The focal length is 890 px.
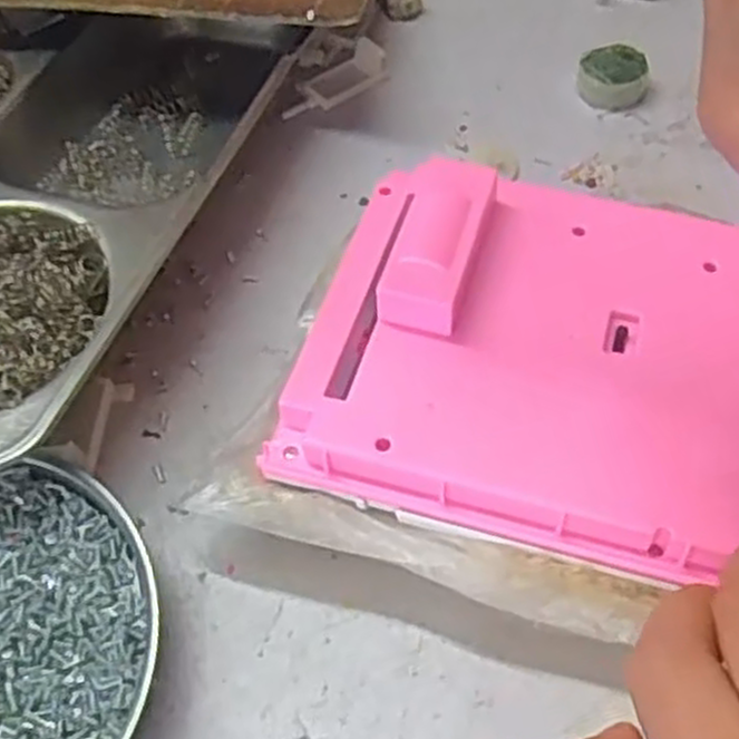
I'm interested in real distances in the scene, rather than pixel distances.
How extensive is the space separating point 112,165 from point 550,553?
0.869 feet

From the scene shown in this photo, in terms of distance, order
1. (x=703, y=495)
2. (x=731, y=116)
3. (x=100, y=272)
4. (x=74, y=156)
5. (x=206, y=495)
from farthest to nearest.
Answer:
(x=74, y=156)
(x=100, y=272)
(x=206, y=495)
(x=703, y=495)
(x=731, y=116)

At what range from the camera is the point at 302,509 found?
0.882ft

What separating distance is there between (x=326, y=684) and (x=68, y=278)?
165 millimetres

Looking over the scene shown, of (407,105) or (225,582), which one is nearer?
(225,582)

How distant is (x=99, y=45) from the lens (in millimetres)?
427

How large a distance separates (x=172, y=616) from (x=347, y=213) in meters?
0.19

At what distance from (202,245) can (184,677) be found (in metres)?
0.18

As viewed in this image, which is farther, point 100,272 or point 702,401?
point 100,272

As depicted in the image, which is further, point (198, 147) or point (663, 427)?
point (198, 147)

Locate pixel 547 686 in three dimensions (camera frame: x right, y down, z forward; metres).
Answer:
(0.054, 0.095, 0.268)

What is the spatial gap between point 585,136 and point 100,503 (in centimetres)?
27.2

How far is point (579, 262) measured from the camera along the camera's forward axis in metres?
0.29

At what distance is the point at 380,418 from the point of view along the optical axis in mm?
261

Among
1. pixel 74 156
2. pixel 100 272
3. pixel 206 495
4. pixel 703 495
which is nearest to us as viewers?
pixel 703 495

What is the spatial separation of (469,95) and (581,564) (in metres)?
0.26

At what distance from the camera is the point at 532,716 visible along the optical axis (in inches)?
10.36

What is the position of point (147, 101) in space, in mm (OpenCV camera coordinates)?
(-103, -125, 422)

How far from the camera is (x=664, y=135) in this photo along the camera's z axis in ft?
1.35

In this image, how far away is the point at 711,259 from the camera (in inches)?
11.34

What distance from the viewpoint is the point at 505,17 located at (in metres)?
0.48

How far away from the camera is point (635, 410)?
0.26m

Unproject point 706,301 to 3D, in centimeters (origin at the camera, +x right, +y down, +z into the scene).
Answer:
(10.8, -2.2, 28.0)
